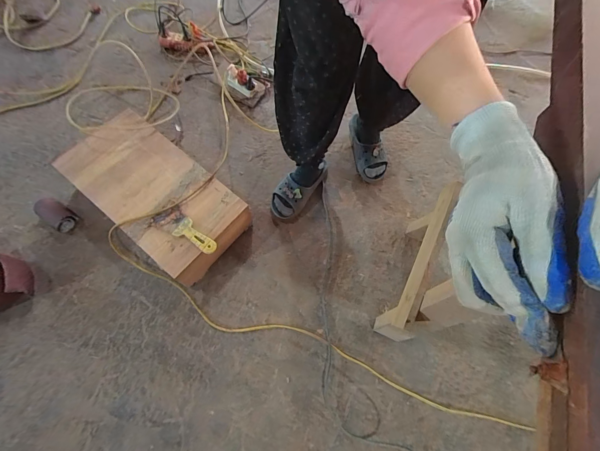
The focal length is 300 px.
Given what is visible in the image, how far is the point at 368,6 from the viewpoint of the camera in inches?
11.42

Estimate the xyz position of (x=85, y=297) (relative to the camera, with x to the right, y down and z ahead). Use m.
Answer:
(-0.634, 0.213, 0.901)

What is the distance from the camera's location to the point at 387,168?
107.9cm

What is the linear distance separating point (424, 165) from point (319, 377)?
784 millimetres

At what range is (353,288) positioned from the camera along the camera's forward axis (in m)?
0.927

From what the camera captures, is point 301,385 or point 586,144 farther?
point 301,385

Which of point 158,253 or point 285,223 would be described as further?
point 285,223

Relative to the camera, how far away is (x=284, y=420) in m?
0.794

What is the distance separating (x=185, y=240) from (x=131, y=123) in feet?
1.433

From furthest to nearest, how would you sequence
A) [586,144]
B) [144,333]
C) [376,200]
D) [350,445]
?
[376,200]
[144,333]
[350,445]
[586,144]

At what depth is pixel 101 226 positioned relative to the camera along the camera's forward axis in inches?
39.76

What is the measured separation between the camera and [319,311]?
2.940 feet

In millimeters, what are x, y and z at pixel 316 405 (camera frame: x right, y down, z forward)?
(44, 477, 807)

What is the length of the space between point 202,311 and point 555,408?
0.843m

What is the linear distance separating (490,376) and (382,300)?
35.5 cm

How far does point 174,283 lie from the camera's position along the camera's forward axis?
889 millimetres

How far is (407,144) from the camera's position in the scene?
1.128 metres

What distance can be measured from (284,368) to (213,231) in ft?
1.384

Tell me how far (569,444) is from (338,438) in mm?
760

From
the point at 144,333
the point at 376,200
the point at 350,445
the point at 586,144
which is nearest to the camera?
the point at 586,144

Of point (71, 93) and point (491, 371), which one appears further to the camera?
point (71, 93)

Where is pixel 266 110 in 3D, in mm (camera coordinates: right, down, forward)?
(-126, -434, 1155)

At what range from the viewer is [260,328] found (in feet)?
2.861
